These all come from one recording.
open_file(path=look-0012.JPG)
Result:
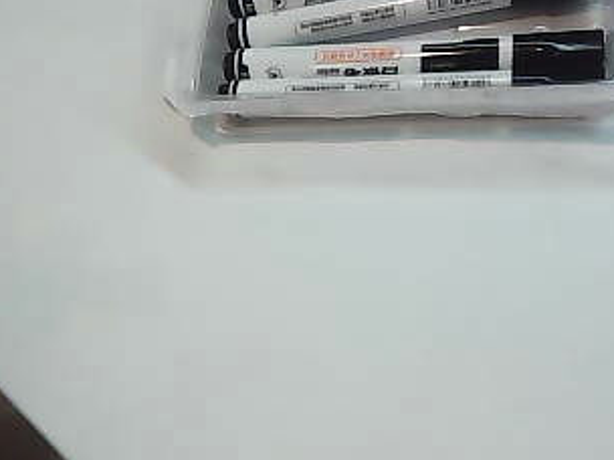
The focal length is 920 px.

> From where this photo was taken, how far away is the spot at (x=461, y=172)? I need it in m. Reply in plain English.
About 0.351 m.
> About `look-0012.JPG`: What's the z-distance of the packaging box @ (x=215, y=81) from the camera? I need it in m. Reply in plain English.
About 0.368 m from the camera.
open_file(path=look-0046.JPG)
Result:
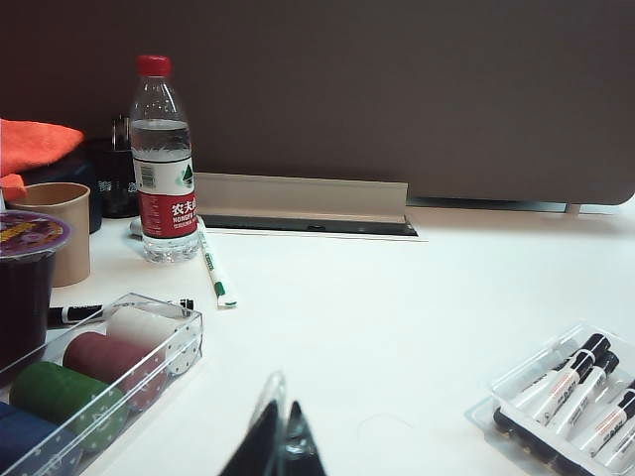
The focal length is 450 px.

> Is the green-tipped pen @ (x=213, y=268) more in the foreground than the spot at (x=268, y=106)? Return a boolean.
True
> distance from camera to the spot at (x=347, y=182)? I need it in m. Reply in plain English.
Around 0.714 m.
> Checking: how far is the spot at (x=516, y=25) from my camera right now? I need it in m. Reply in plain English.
0.647 m.
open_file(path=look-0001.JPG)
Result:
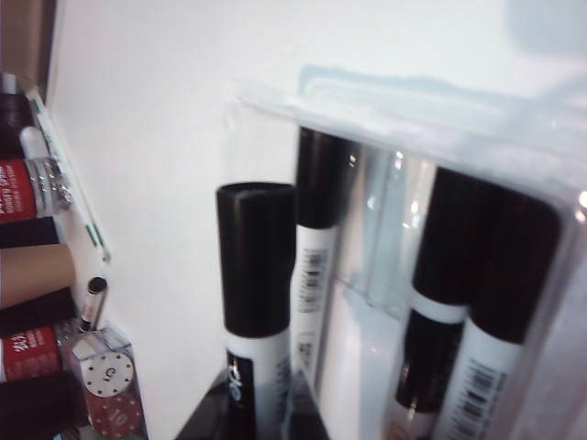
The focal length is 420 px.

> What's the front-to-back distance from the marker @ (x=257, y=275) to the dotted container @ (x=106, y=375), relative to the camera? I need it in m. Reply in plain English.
Looks like 0.284 m.
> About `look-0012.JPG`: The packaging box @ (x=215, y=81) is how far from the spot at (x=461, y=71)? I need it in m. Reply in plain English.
About 0.095 m apart.
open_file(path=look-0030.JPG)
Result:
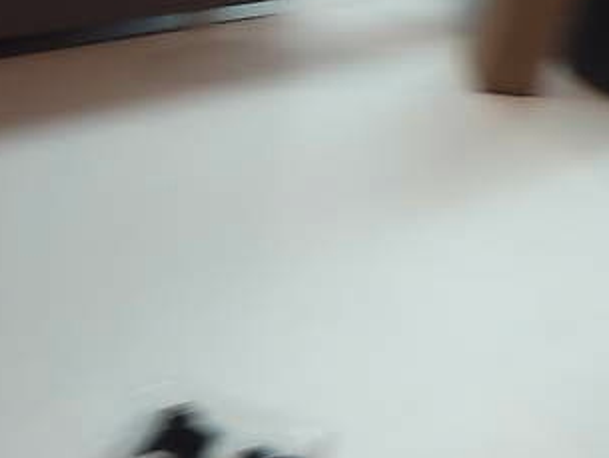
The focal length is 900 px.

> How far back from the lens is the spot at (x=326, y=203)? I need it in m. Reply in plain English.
Looks like 0.689 m.
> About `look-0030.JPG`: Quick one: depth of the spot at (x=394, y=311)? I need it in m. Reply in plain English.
Maybe 0.601 m.
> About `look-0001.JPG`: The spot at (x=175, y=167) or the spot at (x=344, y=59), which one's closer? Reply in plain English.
I'd say the spot at (x=344, y=59).
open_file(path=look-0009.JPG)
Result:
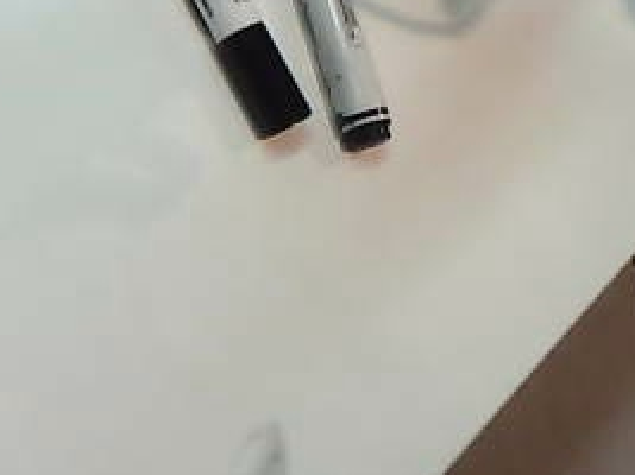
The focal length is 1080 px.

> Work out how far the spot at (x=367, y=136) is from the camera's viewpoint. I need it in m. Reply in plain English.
Roughly 0.326 m.
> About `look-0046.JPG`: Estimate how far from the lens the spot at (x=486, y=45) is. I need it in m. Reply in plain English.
Roughly 0.656 m.
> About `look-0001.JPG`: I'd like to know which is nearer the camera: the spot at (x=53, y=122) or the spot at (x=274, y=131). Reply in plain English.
Pretty sure it's the spot at (x=274, y=131).
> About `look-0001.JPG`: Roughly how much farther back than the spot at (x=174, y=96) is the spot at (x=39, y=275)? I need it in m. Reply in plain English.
Depth difference is 0.264 m.
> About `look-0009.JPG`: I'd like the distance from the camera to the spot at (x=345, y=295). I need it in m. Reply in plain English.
Maybe 0.316 m.
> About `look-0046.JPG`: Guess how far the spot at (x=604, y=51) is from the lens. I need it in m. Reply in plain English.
Around 0.669 m.
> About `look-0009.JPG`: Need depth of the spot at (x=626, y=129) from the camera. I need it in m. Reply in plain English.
0.400 m.
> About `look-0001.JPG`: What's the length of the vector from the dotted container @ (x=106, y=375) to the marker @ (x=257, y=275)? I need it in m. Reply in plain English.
0.347 m
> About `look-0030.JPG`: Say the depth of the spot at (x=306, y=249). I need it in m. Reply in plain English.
0.644 m from the camera.
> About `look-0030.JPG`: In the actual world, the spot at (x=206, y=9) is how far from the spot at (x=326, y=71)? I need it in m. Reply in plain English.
Approximately 0.115 m.
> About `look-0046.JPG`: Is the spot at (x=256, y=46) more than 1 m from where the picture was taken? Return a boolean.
False
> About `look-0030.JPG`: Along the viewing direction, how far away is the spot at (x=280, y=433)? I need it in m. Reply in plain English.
Approximately 0.512 m.
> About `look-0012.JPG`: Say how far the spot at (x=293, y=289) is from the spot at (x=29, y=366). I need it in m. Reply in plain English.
Straight line: 0.107 m.
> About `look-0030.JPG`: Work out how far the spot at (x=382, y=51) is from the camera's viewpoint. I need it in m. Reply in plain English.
Somewhere near 0.890 m.
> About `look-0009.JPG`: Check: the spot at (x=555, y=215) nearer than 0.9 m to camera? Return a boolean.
True
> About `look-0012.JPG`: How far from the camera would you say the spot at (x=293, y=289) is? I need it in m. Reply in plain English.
Roughly 0.343 m.
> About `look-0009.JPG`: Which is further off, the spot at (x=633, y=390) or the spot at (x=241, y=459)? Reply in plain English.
The spot at (x=633, y=390) is further.
